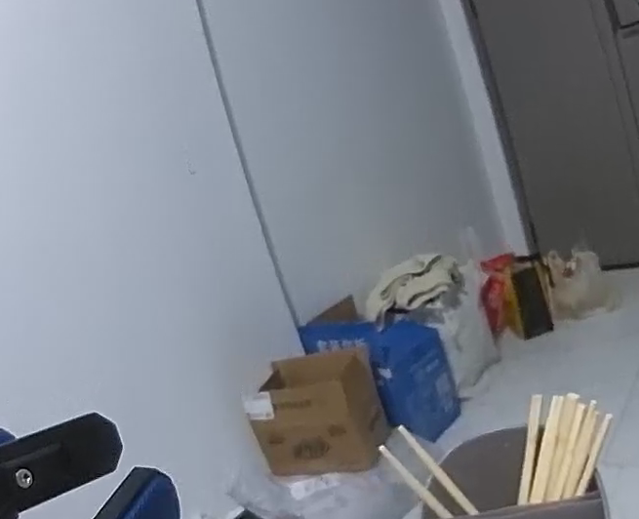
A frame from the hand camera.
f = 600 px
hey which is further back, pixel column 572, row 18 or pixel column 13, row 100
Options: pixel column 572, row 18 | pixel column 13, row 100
pixel column 572, row 18
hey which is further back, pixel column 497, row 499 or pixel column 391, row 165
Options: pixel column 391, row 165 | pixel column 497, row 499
pixel column 391, row 165
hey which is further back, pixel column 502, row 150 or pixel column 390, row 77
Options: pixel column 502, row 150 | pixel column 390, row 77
pixel column 502, row 150
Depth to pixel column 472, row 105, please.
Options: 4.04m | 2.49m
2.49m
